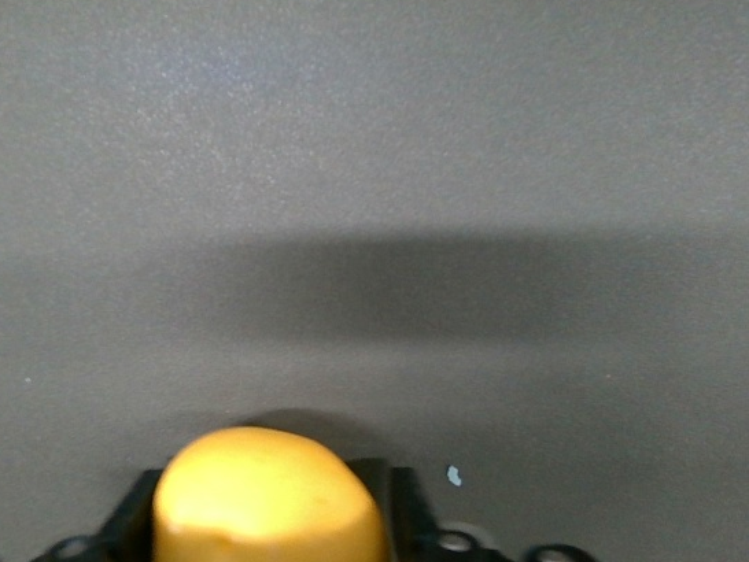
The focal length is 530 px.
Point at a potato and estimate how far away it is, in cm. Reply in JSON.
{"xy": [269, 528], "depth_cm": 11.6}
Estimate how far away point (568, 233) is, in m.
0.139
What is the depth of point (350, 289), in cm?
14.6
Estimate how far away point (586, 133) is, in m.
0.134
